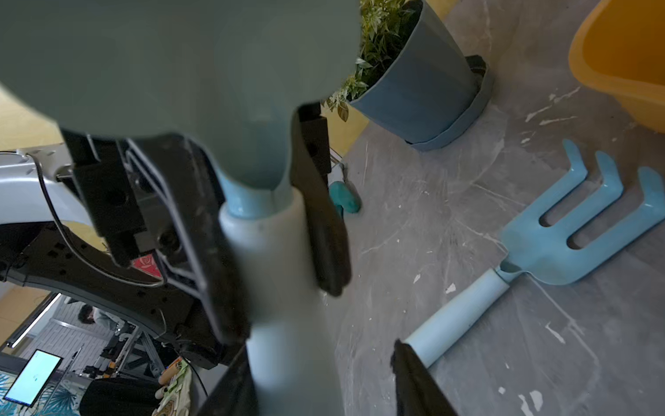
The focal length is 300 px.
what is distance of pixel (535, 278) to the camera
I need it in centimetres.
=> 22.2 centimetres.
Let me know the depth of pixel (403, 295). I need it in centimetres.
=> 31.6 centimetres.
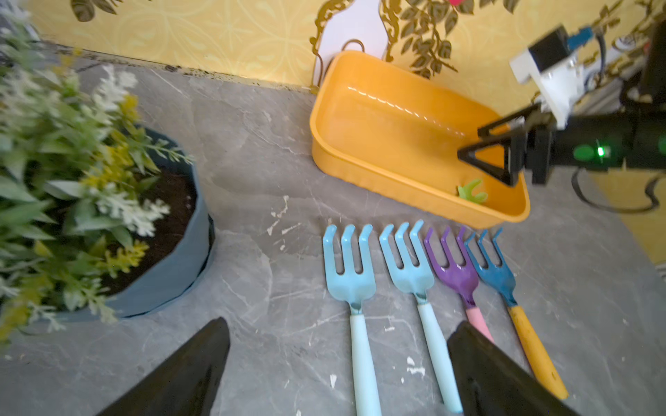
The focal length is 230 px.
what is distance of pixel (537, 213) to the camera
I need it in centimetres.
=> 45.9 centimetres.
Let me know the depth of pixel (280, 202). I need it in centimetres.
=> 32.7 centimetres.
